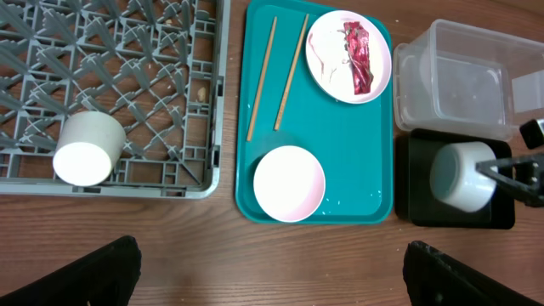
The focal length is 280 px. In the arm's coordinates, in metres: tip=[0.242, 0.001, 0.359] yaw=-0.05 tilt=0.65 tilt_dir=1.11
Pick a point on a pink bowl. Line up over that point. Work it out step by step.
Pink bowl: at (290, 174)
Where the gripper would land: (206, 203)
Offset right in the image ≈ 0.134 m
Offset up in the image ≈ 0.049 m
Image right, in the arm's axes = (cos(yaw), sin(yaw)) = (cos(-0.05), sin(-0.05)) = (0.999, -0.050)
Image up, in the arm's axes = (-sin(yaw), cos(yaw)) = (0.050, 0.999)
Move = offset right × image right + offset up × image up = 0.134 × (0.999, -0.050) + 0.049 × (0.050, 0.999) = (0.136, 0.042) m
Target = tip + move = (0.242, 0.001) + (0.136, 0.042) = (0.378, 0.043) m
Distance to move = √(0.136² + 0.042²) = 0.142 m
Lined up before moving (within 0.02 m)? 0.142 ≥ 0.02, so no
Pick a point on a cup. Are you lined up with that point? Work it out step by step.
Cup: at (93, 137)
Where the gripper would land: (206, 203)
Offset right in the image ≈ -0.137 m
Offset up in the image ≈ 0.081 m
Image right, in the arm's axes = (cos(yaw), sin(yaw)) = (cos(-0.05), sin(-0.05)) = (0.999, -0.050)
Image up, in the arm's axes = (-sin(yaw), cos(yaw)) = (0.050, 0.999)
Move = offset right × image right + offset up × image up = -0.137 × (0.999, -0.050) + 0.081 × (0.050, 0.999) = (-0.133, 0.088) m
Target = tip + move = (0.242, 0.001) + (-0.133, 0.088) = (0.109, 0.089) m
Distance to move = √((-0.133)² + 0.088²) = 0.159 m
Lined up (within 0.02 m)? 0.159 ≥ 0.02, so no
